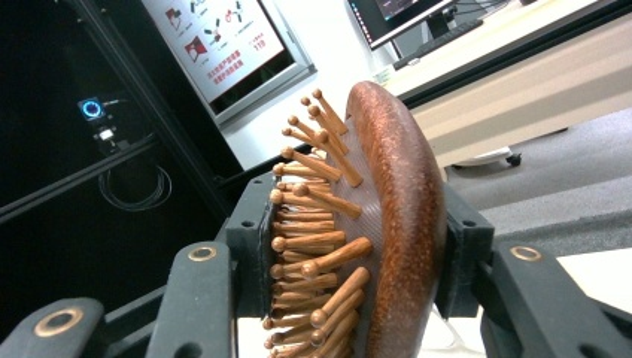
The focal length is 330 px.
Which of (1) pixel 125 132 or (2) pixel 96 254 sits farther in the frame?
(1) pixel 125 132

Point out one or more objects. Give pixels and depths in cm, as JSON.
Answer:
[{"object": "hairbrush", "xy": [373, 230], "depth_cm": 8.0}]

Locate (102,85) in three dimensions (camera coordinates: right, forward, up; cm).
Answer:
(-83.4, 125.9, 36.5)

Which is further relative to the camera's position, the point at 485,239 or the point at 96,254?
the point at 96,254

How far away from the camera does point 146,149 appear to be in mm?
1354

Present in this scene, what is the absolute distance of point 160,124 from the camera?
1335 mm

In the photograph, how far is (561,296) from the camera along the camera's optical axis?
61 millimetres

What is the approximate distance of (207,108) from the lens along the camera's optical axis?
143.2 centimetres

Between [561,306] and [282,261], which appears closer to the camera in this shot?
[561,306]

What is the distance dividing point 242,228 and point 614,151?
1797 millimetres

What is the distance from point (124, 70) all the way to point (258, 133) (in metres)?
0.598

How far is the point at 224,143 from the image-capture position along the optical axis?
54.91 inches

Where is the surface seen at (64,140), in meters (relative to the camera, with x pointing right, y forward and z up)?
(-0.898, 1.153, 0.136)

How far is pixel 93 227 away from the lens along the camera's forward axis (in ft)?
3.868

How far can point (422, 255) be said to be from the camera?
0.066 meters

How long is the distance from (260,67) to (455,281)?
4.658ft

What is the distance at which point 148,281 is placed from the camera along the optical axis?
1278 millimetres

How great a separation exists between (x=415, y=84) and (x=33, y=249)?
1330 mm
